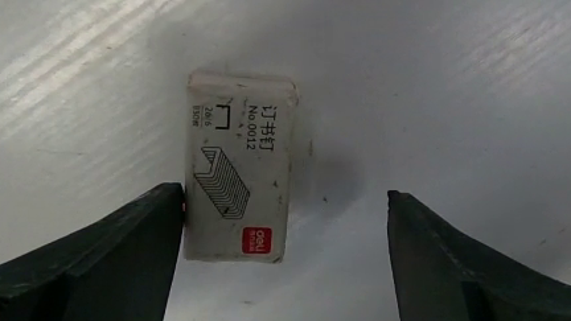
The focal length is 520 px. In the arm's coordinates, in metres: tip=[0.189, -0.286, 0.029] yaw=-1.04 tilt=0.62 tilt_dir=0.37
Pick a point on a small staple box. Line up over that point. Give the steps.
Small staple box: pixel (239, 167)
Going straight down, the gripper lands at: (281, 199)
Error right in the image ≈ -0.012 m
Error up in the image ≈ 0.011 m
Image right, in the arm's axes = (cos(yaw), sin(yaw)) = (cos(-1.04), sin(-1.04)) = (0.506, -0.862)
Image up, in the arm's axes = (-sin(yaw), cos(yaw)) = (0.862, 0.506)
Move = error right × image right + error up × image up = -0.012 × (0.506, -0.862) + 0.011 × (0.862, 0.506) = (0.003, 0.016) m
Target = tip + move = (0.189, -0.286) + (0.003, 0.016) = (0.192, -0.270) m
Distance to move = √(0.003² + 0.016²) = 0.016 m
Lined up to begin with (within 0.02 m)? 0.016 < 0.02, so yes
